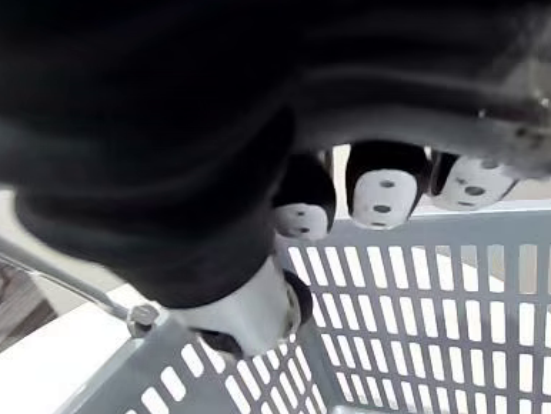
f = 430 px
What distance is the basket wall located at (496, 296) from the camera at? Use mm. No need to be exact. approx. 259 mm
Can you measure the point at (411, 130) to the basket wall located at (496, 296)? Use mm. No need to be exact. approx. 226 mm
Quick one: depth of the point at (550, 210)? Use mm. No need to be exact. approx. 235 mm
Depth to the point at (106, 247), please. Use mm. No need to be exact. approx. 74 mm
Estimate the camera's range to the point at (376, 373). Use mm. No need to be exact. approx. 345 mm
